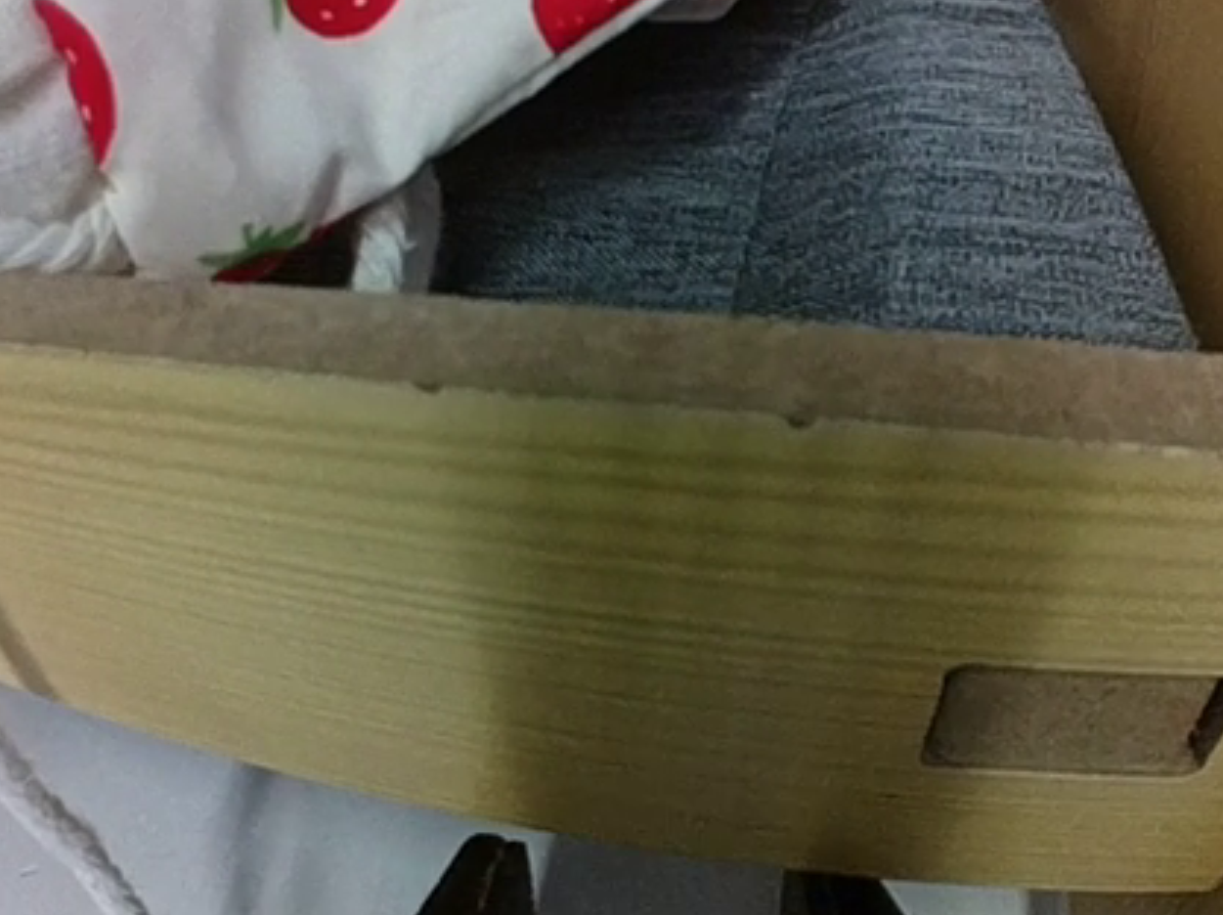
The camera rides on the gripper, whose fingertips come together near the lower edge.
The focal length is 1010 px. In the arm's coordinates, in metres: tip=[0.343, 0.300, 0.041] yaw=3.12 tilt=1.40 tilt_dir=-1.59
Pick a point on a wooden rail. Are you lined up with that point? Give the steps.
Wooden rail: at (632, 599)
Where the gripper would land, going straight down: (658, 879)
Error right in the picture ≈ 0.000 m
Error up in the picture ≈ -0.001 m
Picture right, in the arm's axes = (cos(yaw), sin(yaw)) = (cos(3.12), sin(3.12)) = (-1.000, 0.022)
Picture up, in the arm's axes = (-sin(yaw), cos(yaw)) = (-0.022, -1.000)
Move = error right * picture right + error up * picture up = 0.000 * (-1.000, 0.022) + (-0.001) * (-0.022, -1.000) = (0.000, 0.001) m
New position = tip + move = (0.343, 0.300) + (0.000, 0.001) = (0.343, 0.301) m
Length of the move = sqrt(0.000^2 + 0.001^2) = 0.001 m
Lined up (within 0.02 m)? 0.001 < 0.02, so yes
